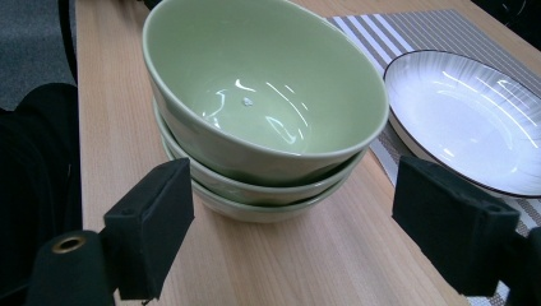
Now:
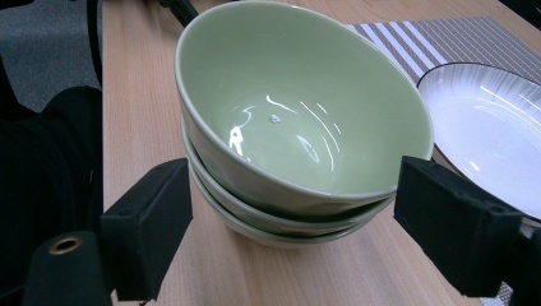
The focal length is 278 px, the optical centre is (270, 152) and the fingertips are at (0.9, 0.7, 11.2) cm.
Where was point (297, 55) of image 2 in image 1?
[266, 40]
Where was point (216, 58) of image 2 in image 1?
[186, 41]
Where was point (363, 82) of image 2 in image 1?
[327, 63]
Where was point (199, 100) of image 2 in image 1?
[171, 81]
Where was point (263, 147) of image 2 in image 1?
[238, 128]
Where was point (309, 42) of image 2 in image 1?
[276, 27]
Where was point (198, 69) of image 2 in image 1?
[167, 53]
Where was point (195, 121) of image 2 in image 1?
[170, 100]
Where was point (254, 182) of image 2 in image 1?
[231, 152]
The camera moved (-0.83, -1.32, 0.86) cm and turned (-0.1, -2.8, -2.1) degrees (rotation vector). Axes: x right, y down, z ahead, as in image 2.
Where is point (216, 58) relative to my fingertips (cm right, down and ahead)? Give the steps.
Same point in image 1: (186, 41)
Lens distortion: small
Corrected for the turn = (186, 41) rotated by (0.1, 2.8, 2.1) degrees = (205, 39)
Parallax in y = 39 - 58 = -19 px
Pixels from centre = 39 - 152 = -113 px
Depth = (focal length · move down - pixels from centre · move ahead) / parallax = (278 · (-1.32) - (-113) · 0.86) / (-19) = (-366.96 - (-97.18)) / (-19) = -269.78 / (-19) = 14.2 cm
Right of the camera = (x - centre x) · depth / focal length = (216 - 270) · 14.2 / 278 = -2.8 cm
Down from the camera = (y - centre y) · depth / focal length = (58 - 152) · 14.2 / 278 = -4.8 cm
From the fingertips = (right, down, depth) - fingertips = (-2.8, -4.8, 14.2) - (0.9, 0.7, 11.2) = (-3.7, -5.5, 3.0) cm
Between the fingers? no
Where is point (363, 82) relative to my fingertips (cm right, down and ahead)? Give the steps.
Same point in image 1: (327, 63)
Lens distortion: small
Corrected for the turn = (327, 63) rotated by (0.1, 2.8, 2.1) degrees = (345, 64)
Parallax in x = 345 - 363 = -18 px
Pixels from centre = 345 - 270 = 75 px
Depth = (focal length · move right - pixels from centre · move ahead) / parallax = (278 · (-0.83) - 75 · 0.86) / (-18) = (-230.74 - 64.5) / (-18) = -295.24 / (-18) = 16.4 cm
Right of the camera = (x - centre x) · depth / focal length = (363 - 270) · 16.4 / 278 = 5.5 cm
Down from the camera = (y - centre y) · depth / focal length = (82 - 152) · 16.4 / 278 = -4.1 cm
From the fingertips = (right, down, depth) - fingertips = (5.5, -4.1, 16.4) - (0.9, 0.7, 11.2) = (4.6, -4.8, 5.2) cm
Between the fingers? no
